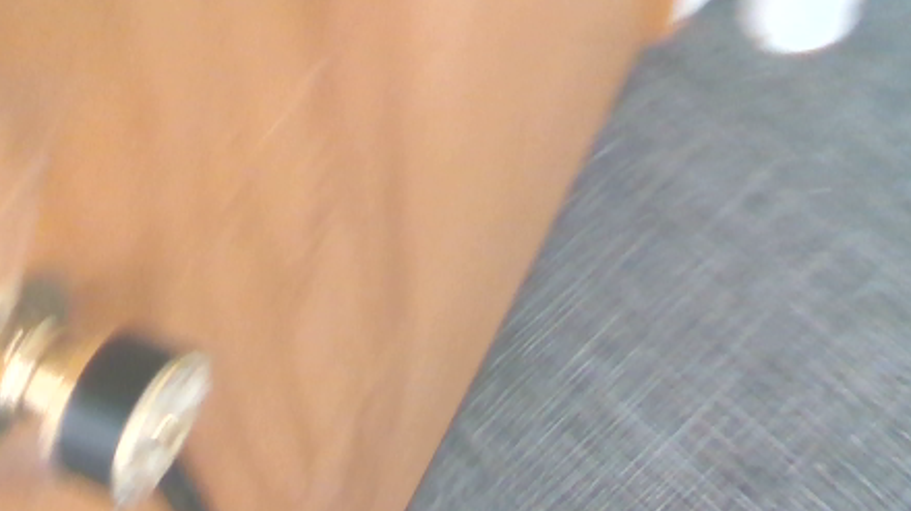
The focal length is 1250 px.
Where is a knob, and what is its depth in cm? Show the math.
Position in the image: (114, 404)
Opposite edges: (87, 481), (158, 346)
Size in pixels = √((158 - 87)² + (481 - 346)²) = 153 px
Physical size ≈ 4.7 cm
Depth = focal length · physical size / size in pixels = 1250 · 4.7 / 153 = 38.4 cm
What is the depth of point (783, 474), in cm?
132.6
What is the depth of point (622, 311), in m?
1.395
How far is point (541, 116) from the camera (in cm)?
110.6
